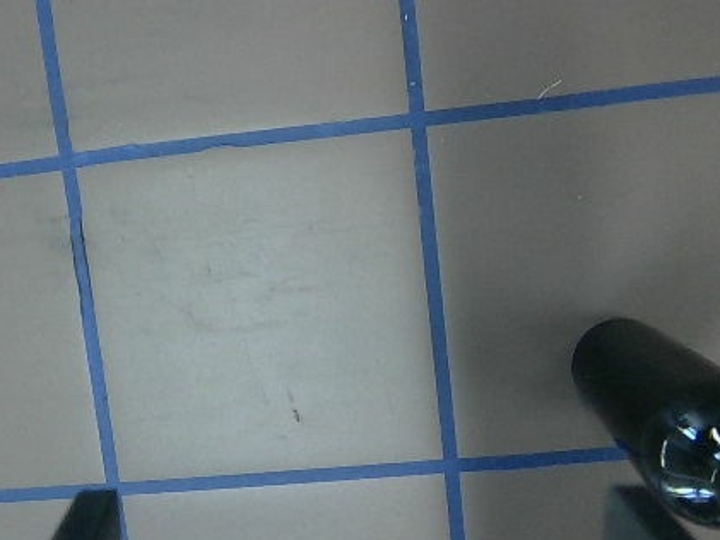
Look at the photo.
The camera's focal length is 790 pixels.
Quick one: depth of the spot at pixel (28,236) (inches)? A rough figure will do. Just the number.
21
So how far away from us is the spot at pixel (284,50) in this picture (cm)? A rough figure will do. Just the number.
51
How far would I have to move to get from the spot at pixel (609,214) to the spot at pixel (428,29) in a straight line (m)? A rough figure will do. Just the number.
0.17
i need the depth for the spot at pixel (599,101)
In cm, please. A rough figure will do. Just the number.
52
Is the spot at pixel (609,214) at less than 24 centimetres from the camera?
No
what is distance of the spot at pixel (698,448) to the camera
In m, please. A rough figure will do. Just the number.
0.38
